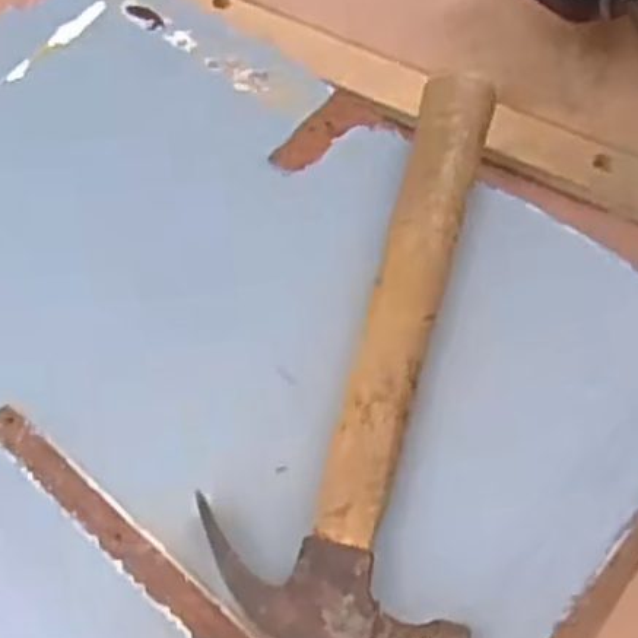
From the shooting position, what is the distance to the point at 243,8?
0.670 metres

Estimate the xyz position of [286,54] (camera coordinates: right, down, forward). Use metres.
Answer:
(-0.021, -0.170, 0.636)

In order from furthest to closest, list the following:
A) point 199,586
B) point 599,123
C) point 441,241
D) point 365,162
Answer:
point 599,123 > point 365,162 > point 441,241 > point 199,586

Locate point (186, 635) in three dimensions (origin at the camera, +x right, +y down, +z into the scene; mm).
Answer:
(-59, 140, 442)

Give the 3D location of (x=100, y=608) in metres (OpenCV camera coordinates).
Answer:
(-0.100, 0.132, 0.454)

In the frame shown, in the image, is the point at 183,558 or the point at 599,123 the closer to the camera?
the point at 183,558

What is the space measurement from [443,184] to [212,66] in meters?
0.180

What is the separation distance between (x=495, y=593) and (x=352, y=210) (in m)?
0.233

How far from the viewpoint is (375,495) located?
1.448ft

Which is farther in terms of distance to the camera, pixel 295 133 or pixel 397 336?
pixel 295 133

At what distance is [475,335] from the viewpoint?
508 millimetres

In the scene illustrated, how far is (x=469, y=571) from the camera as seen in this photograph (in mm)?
451

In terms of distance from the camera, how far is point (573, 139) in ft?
2.039

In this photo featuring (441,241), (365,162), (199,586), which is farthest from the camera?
(365,162)

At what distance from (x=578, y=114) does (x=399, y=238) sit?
20.1cm

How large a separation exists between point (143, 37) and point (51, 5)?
7.1 cm

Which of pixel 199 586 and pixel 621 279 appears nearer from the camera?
pixel 199 586

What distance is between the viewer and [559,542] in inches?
17.80

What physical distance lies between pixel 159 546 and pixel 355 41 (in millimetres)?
373

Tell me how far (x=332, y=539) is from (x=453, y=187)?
0.191 meters

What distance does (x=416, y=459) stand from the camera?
19.08 inches

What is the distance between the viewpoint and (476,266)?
520 mm

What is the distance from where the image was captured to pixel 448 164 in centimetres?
51.7
